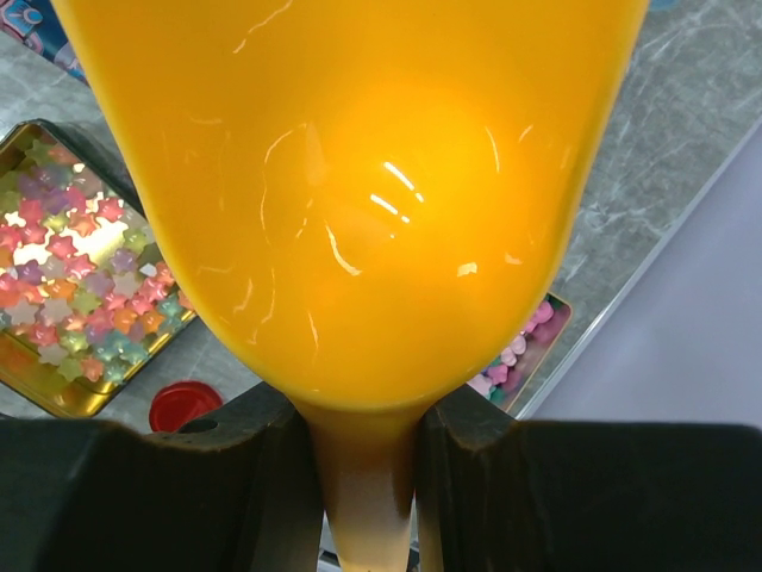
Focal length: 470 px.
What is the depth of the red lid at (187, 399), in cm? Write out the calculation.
True size: about 6.3 cm
Endpoints: (149, 420), (210, 387)
Size in pixels = sqrt((210 - 149)^2 + (420 - 387)^2) = 69 px
Distance from the camera = focal length * true size / size in pixels = 470 * 6.3 / 69 = 42.9 cm
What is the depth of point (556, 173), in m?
0.066
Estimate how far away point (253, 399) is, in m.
0.089
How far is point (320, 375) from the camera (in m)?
0.073
